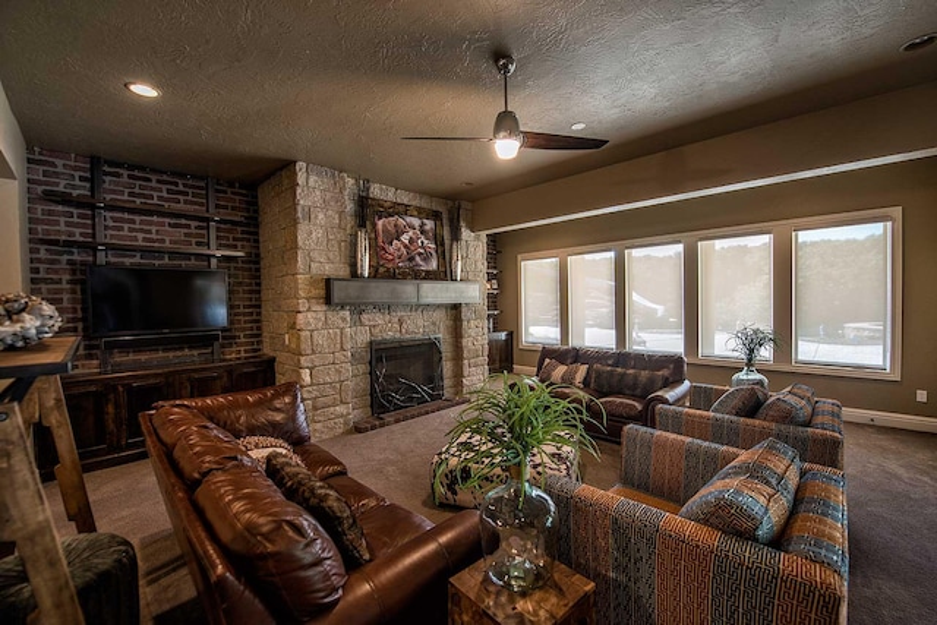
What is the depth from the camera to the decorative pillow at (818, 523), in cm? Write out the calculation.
Opposite edges: (807, 466), (847, 581)
True size across the line of sight ≈ 38.4 cm
Apparent size = √((847 - 807)² + (581 - 466)²) = 122 px
Focal length ≈ 400 px
Distance from the camera = focal length · true size / apparent size = 400 · 38.4 / 122 = 125.9 cm
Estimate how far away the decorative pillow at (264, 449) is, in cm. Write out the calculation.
Opposite edges: (238, 439), (305, 467)
True size across the line of sight ≈ 41.8 cm
Apparent size = √((305 - 238)² + (467 - 439)²) = 73 px
Distance from the camera = focal length · true size / apparent size = 400 · 41.8 / 73 = 229.0 cm
